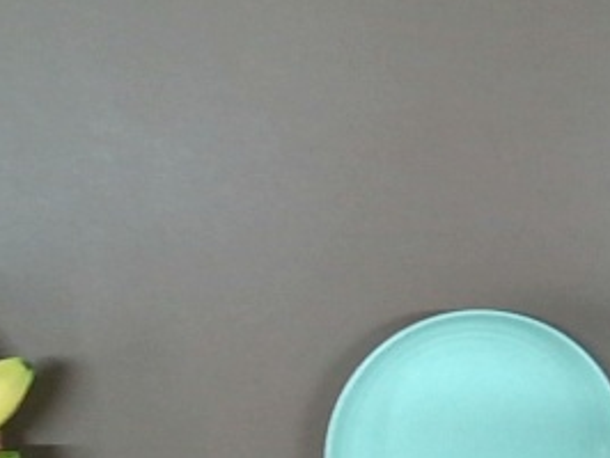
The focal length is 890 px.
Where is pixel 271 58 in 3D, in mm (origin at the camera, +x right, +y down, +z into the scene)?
(-20, -111, 597)

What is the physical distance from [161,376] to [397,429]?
160mm

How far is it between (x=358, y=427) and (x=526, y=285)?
0.482ft

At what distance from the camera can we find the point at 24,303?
0.603 metres

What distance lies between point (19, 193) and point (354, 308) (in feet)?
0.754

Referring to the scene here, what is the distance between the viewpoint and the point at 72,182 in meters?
0.602

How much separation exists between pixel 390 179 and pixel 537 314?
0.134m

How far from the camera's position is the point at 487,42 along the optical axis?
59.1 cm

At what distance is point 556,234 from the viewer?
0.586 m

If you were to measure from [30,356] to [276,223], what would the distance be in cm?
18.3

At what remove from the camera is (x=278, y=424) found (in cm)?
59.3

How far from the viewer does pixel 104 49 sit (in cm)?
60.3

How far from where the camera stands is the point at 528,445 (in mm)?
575

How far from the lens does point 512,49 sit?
0.590 m

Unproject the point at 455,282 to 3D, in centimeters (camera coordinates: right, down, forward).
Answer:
(10.1, 3.6, 58.9)

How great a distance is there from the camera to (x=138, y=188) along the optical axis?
0.600 meters

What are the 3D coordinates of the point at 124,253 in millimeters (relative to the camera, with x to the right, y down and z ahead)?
(-116, 17, 600)

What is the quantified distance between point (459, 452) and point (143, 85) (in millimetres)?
319
